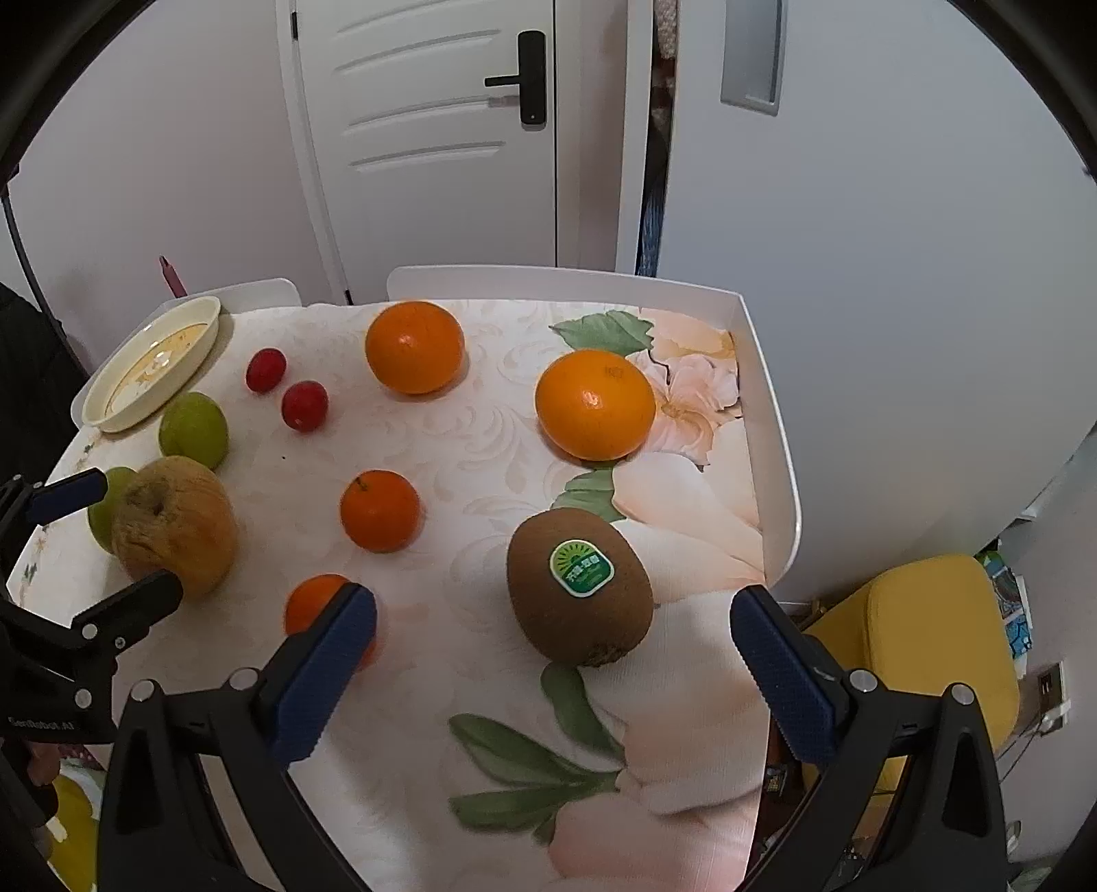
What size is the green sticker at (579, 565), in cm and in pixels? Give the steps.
Real span: about 1.8 cm
Endpoints: (560, 583), (599, 549)
Span in the image = sqrt((599 - 560)^2 + (583 - 549)^2) = 52 px
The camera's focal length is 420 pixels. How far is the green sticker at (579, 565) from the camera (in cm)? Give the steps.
Depth = focal length * real span / span in the image = 420 * 1.8 / 52 = 14.5 cm
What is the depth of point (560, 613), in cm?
13.0
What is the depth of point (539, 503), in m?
0.195
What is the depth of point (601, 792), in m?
0.114
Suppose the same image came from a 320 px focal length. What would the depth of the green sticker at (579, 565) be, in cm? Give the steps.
Depth = focal length * real span / span in the image = 320 * 1.8 / 52 = 11.1 cm
